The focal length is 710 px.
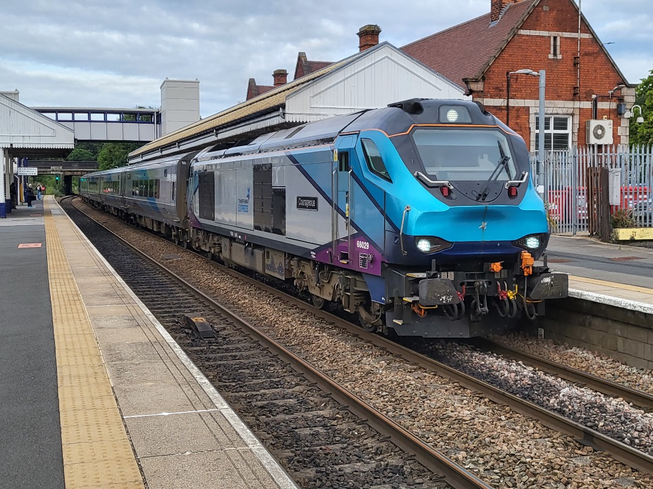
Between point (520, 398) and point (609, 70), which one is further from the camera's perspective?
point (609, 70)

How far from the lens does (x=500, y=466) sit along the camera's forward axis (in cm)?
561

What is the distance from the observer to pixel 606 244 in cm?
1828

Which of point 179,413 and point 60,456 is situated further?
point 179,413

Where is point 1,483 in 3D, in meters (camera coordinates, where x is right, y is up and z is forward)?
(-2.15, -1.59, 4.69)

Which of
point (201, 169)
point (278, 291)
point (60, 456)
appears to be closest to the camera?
point (60, 456)

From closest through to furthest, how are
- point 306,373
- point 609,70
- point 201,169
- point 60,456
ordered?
point 60,456
point 306,373
point 201,169
point 609,70

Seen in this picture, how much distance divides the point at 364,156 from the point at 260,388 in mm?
3203

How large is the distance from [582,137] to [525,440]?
27.0 m

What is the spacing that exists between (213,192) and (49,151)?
86.5 ft

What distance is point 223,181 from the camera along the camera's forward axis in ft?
53.7

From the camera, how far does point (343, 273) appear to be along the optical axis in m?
10.0

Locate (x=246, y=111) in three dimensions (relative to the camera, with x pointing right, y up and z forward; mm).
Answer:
(-2877, 4767, 25391)

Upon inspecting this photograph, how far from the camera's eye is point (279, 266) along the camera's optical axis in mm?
13109

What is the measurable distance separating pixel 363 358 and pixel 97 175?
44725mm

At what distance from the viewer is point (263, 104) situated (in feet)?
81.4

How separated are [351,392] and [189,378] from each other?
5.61ft

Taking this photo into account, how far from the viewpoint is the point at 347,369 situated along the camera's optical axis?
8625 mm

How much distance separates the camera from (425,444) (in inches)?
228

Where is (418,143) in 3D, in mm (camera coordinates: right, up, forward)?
(1135, 1239, 8703)

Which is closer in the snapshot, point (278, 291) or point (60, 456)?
point (60, 456)

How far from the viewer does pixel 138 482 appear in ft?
15.4

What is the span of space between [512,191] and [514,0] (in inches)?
1121
